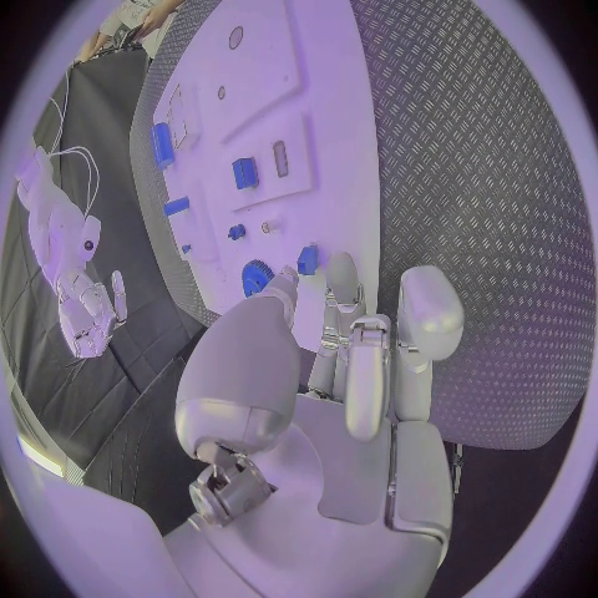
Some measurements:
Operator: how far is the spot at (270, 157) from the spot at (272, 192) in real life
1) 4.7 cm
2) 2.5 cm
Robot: 2
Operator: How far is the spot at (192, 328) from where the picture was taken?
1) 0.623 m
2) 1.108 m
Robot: 2
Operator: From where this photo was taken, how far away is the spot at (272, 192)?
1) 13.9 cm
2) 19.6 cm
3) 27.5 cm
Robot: 1
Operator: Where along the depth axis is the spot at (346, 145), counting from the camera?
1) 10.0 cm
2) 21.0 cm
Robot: 1
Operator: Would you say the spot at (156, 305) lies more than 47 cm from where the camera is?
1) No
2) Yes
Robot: 2
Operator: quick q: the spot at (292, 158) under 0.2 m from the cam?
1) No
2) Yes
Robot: 2
